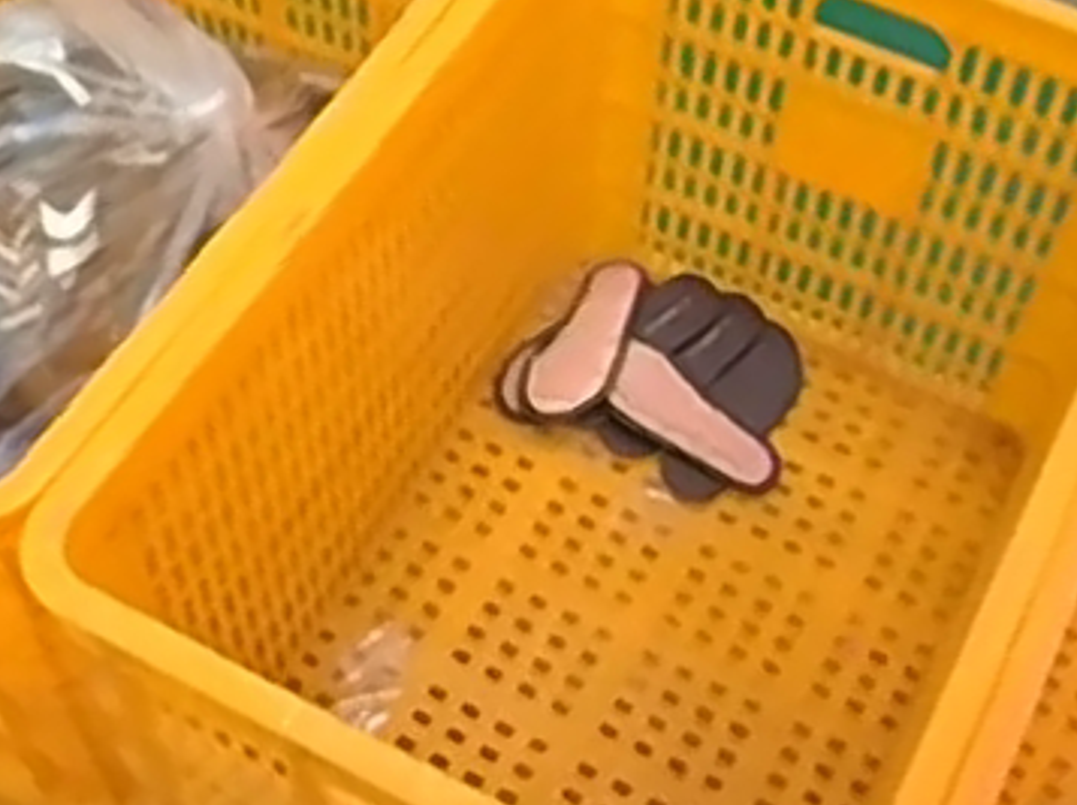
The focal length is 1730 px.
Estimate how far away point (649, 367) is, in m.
1.263
